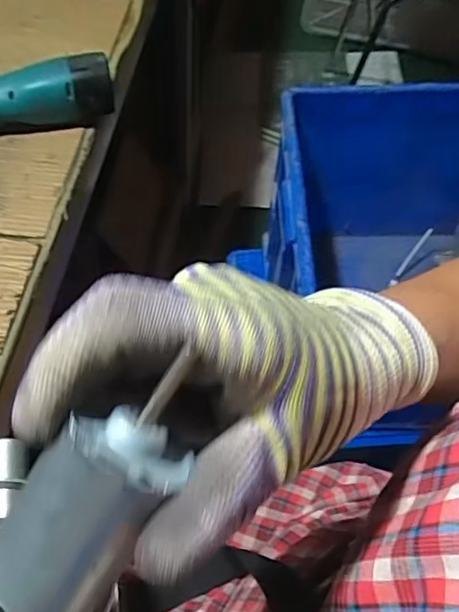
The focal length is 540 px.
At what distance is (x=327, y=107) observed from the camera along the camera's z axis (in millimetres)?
848

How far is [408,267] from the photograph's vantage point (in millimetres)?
1025

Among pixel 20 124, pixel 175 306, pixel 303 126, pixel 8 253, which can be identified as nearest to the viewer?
pixel 175 306

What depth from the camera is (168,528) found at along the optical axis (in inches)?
5.30

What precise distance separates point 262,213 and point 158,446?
4.730 feet

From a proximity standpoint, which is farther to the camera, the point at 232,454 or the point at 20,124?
the point at 20,124

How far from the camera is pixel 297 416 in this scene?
0.550 feet

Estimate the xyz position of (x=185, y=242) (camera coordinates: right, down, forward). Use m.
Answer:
(-0.129, -0.163, 1.492)

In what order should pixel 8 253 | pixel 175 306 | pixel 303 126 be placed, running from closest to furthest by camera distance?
pixel 175 306, pixel 8 253, pixel 303 126

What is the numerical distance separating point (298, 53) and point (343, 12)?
7.90 inches

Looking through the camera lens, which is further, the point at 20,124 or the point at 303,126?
the point at 303,126

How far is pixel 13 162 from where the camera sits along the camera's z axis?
0.52m

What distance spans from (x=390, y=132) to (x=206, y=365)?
0.83m

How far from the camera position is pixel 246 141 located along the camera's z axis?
5.275 ft

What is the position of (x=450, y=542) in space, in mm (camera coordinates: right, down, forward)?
(79, 87, 196)

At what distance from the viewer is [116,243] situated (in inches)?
54.08

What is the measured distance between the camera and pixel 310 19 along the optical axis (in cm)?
203.1

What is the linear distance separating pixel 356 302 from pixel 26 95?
427 millimetres

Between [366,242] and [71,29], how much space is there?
612 mm

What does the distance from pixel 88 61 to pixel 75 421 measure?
469mm

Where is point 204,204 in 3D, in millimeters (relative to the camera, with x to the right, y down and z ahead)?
(-78, -261, 1511)

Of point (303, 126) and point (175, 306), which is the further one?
point (303, 126)

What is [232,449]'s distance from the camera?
16.2 cm
